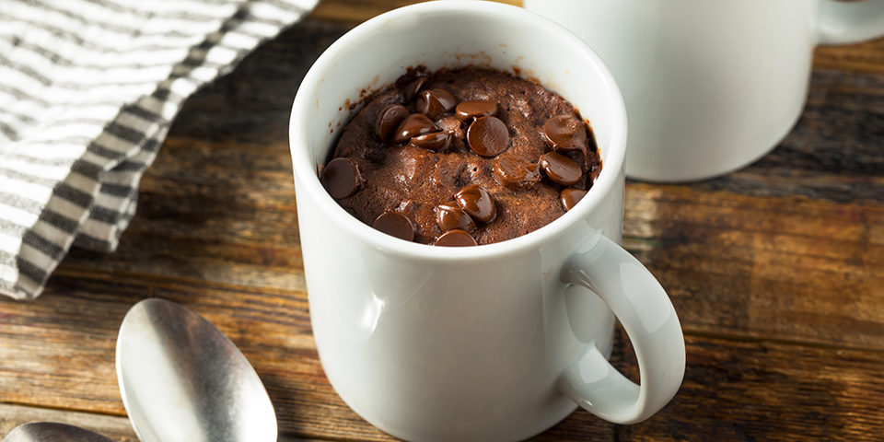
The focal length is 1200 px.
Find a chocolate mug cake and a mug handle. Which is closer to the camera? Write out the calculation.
Chocolate mug cake: at (463, 157), depth ≈ 34.2 cm
Mug handle: at (640, 329), depth ≈ 30.1 cm
Depths: 30.1 < 34.2
Closer to the camera: mug handle
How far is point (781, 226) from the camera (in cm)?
40.5
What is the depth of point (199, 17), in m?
0.439
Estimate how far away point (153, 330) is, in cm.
37.0
